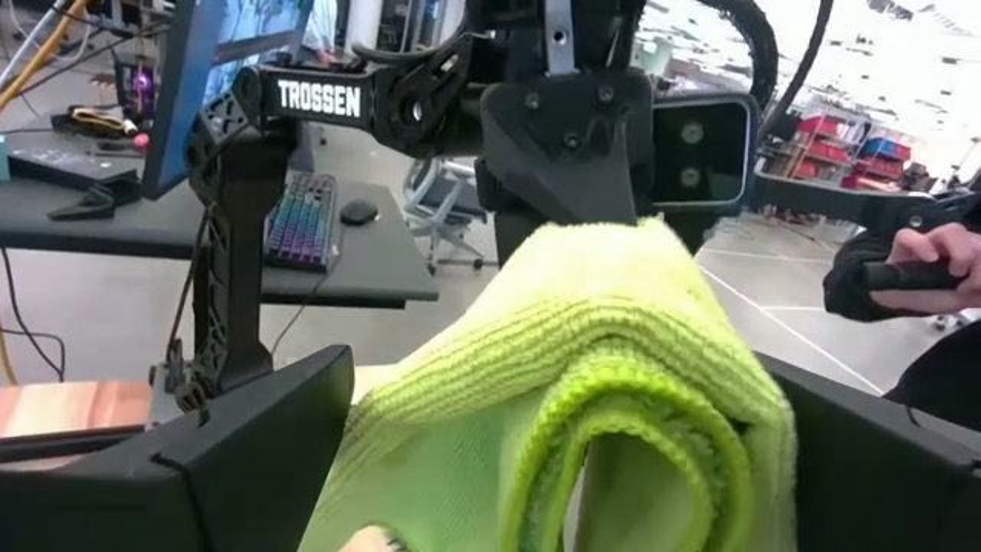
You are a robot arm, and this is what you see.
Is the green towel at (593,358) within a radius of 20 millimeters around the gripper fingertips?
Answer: no
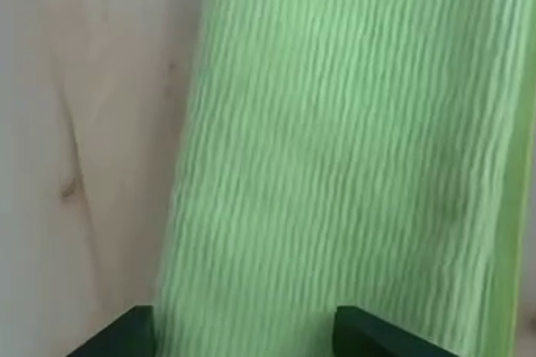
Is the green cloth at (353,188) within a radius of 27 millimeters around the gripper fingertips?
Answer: no
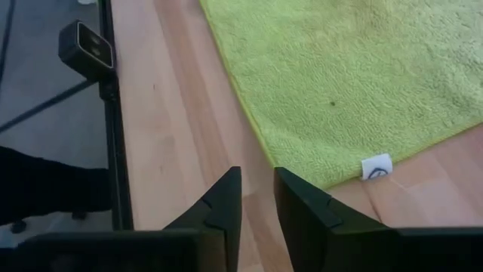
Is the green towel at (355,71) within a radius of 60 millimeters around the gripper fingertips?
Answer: no
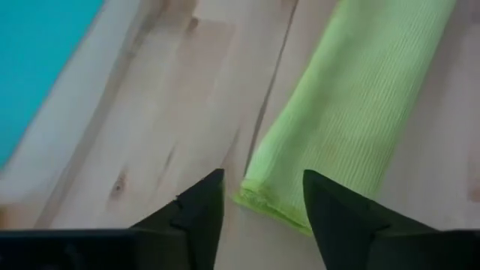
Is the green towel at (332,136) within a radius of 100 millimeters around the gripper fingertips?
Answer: yes
